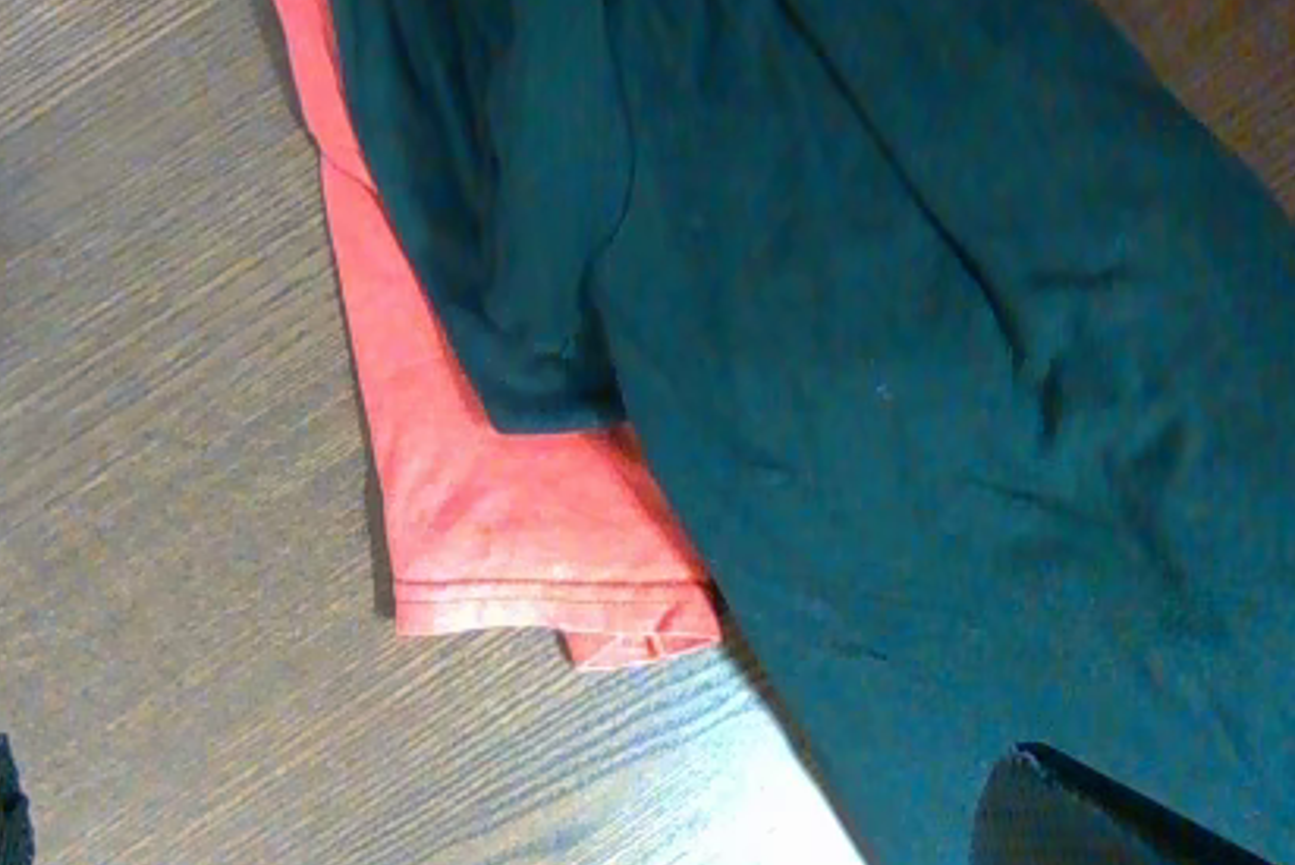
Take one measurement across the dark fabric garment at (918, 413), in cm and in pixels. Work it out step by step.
Physical size ≈ 19.7 cm
Edge pixels: (721, 578), (1228, 156)
Apparent size = √((1228 − 721)² + (578 − 156)²) = 660 px
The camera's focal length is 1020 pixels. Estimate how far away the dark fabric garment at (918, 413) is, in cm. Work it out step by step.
Distance = focal length × physical size ÷ apparent size = 1020 × 19.7 ÷ 660 = 30.4 cm
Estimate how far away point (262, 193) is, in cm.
31.6
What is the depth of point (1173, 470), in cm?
29.3
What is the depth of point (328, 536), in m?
0.307
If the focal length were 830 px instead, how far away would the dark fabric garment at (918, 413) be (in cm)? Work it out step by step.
Distance = focal length × physical size ÷ apparent size = 830 × 19.7 ÷ 660 = 24.8 cm
